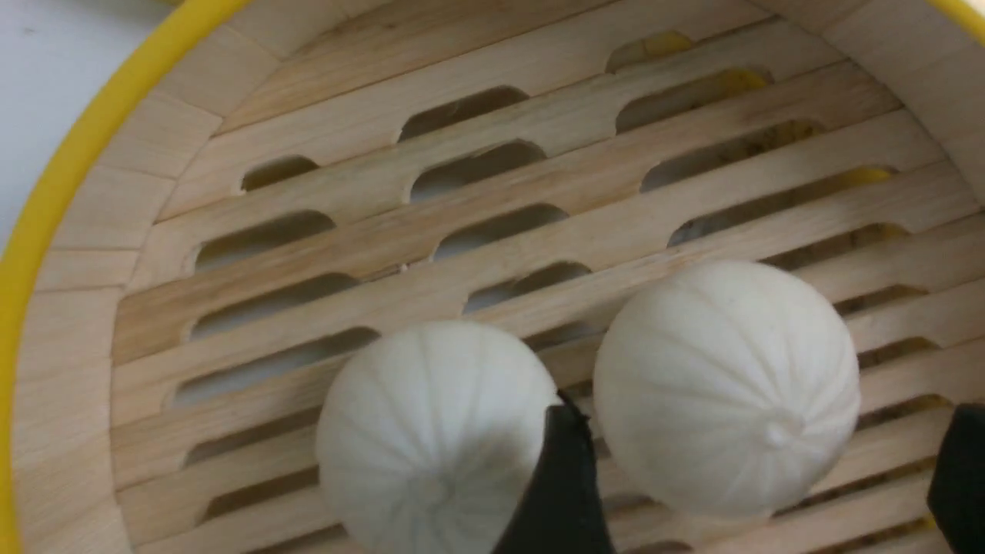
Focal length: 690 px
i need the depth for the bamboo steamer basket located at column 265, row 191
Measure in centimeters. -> 15.4
